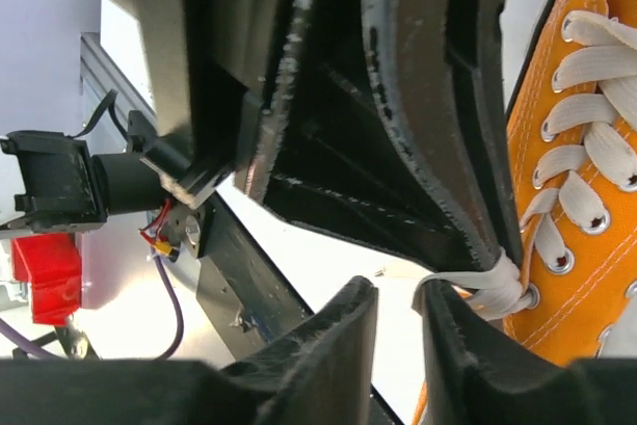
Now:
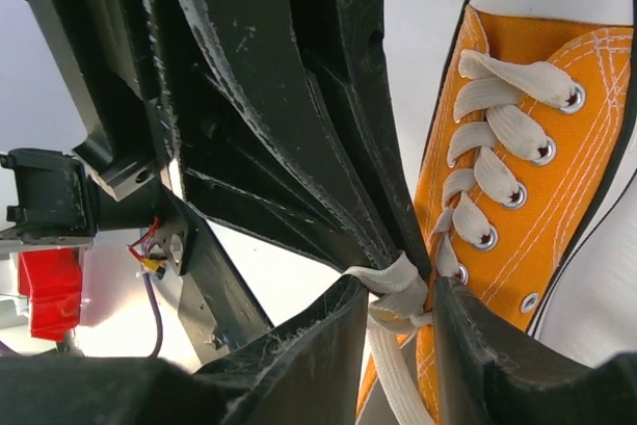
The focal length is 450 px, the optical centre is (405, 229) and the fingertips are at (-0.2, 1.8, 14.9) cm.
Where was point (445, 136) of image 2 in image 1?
[538, 106]
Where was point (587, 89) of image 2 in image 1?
out of view
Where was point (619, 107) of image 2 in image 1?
out of view
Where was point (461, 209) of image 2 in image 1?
[572, 190]
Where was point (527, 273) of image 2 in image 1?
out of view
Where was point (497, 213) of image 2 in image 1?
[612, 196]
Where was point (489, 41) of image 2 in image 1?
[609, 1]
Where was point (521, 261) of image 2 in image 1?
[632, 246]
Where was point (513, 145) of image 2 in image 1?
out of view
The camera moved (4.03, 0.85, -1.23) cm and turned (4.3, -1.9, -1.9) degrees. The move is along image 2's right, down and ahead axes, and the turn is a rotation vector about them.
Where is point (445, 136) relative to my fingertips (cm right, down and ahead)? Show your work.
Match in image 1: (538, 106)
Lens distortion: small
With the camera's turn undone = (538, 106) rotated by (-4.3, 1.9, 1.9) degrees = (555, 145)
Parallax in x = 555 - 445 = 110 px
Pixels from centre = 555 - 405 = 150 px
Depth = (focal length * move right - pixels from centre * move ahead) / parallax = (450 * 4.03 - 150 * (-1.23)) / 110 = (1813.5 - (-184.5)) / 110 = 1998 / 110 = 18.2 cm
Right of the camera = (x - centre x) * depth / focal length = (445 - 405) * 18.2 / 450 = 1.6 cm
Down from the camera = (y - centre y) * depth / focal length = (136 - 229) * 18.2 / 450 = -3.8 cm
From the fingertips = (right, down, depth) - fingertips = (1.6, -3.8, 18.2) - (-0.2, 1.8, 14.9) = (1.8, -5.6, 3.3) cm
Is that point where the fingertips would close? no
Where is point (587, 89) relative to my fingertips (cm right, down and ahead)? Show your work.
Match in image 1: out of view, so can't triangulate
Estimated depth ≈ 13.4 cm
Right of the camera = (x - centre x) * depth / focal length = (587 - 405) * 13.4 / 450 = 5.4 cm
Down from the camera = (y - centre y) * depth / focal length = (89 - 229) * 13.4 / 450 = -4.2 cm
From the fingertips = (right, down, depth) - fingertips = (5.4, -4.2, 13.4) - (-0.2, 1.8, 14.9) = (5.6, -6.0, -1.5) cm
Is that point where the fingertips would close? no
